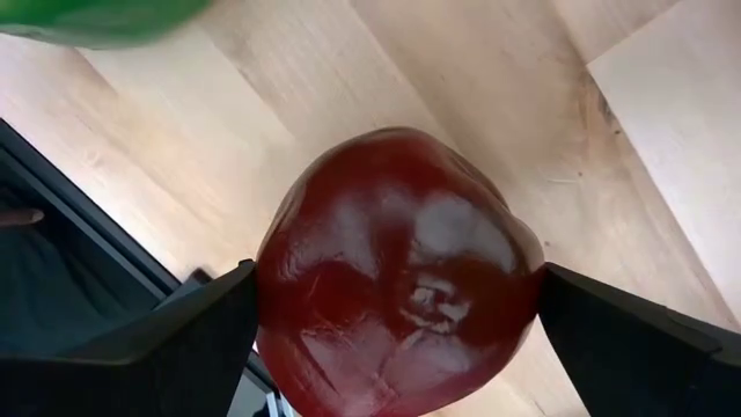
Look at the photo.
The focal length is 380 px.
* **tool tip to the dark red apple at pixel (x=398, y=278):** 0.029 m
